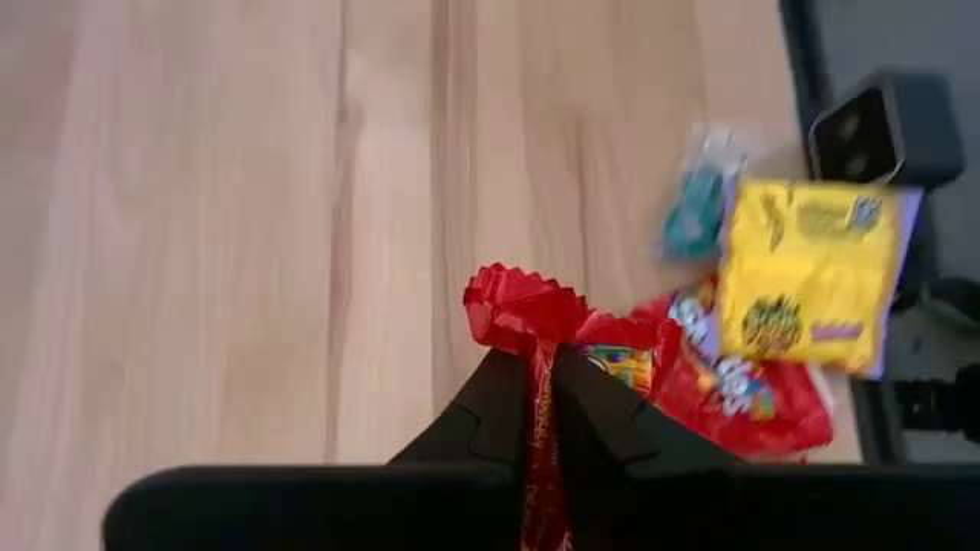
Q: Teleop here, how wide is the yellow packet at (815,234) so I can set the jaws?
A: 3 in
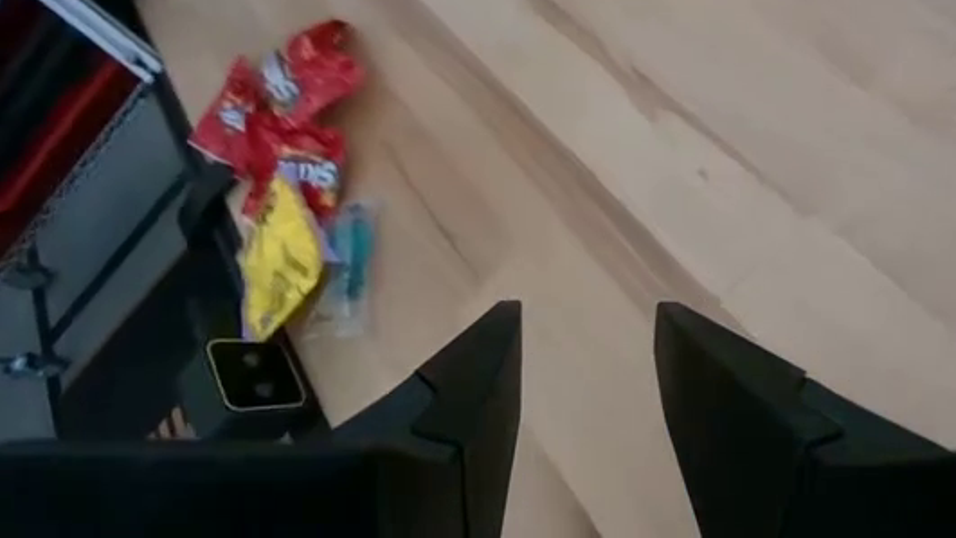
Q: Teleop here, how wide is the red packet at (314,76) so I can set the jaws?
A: 2 in
